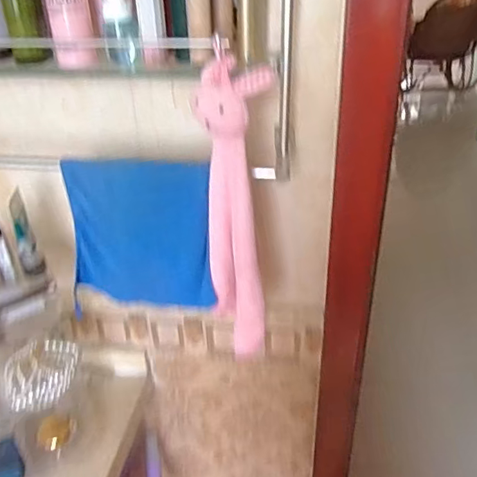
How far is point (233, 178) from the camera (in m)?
0.522
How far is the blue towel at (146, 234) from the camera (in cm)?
64.6
